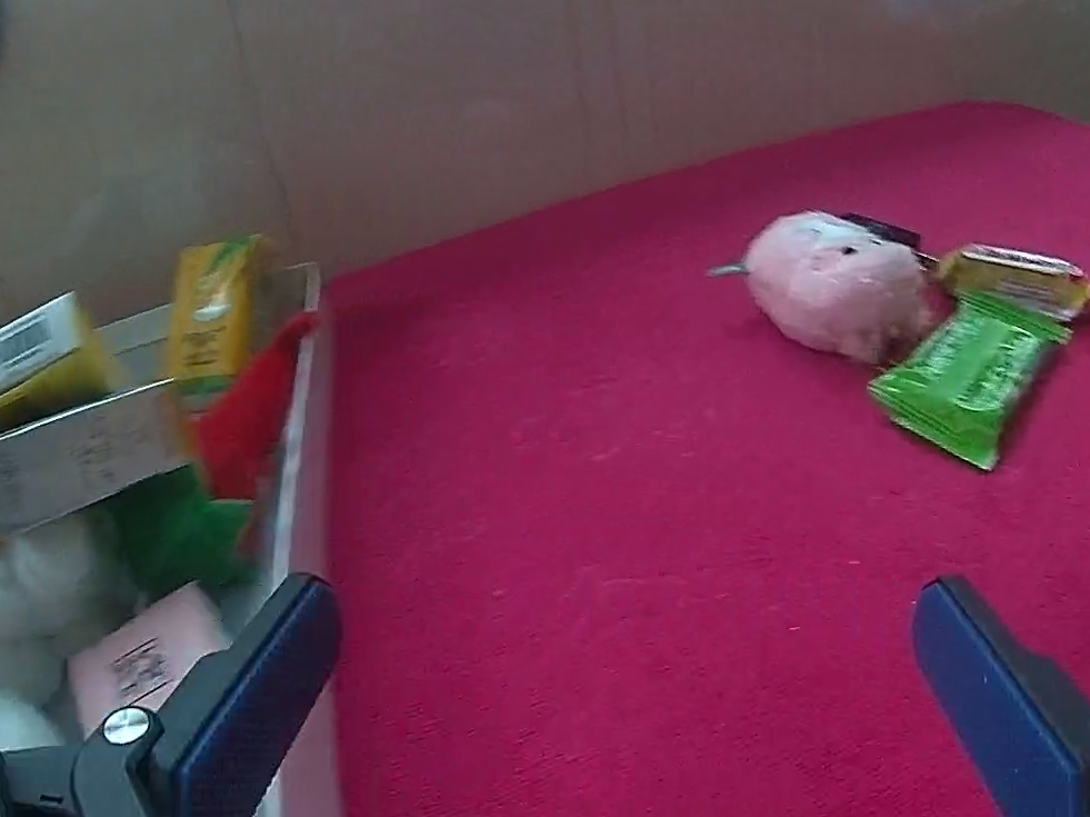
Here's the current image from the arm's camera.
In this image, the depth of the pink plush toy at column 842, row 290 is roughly 24.0 centimetres.
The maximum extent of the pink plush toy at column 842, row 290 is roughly 8.0 centimetres.
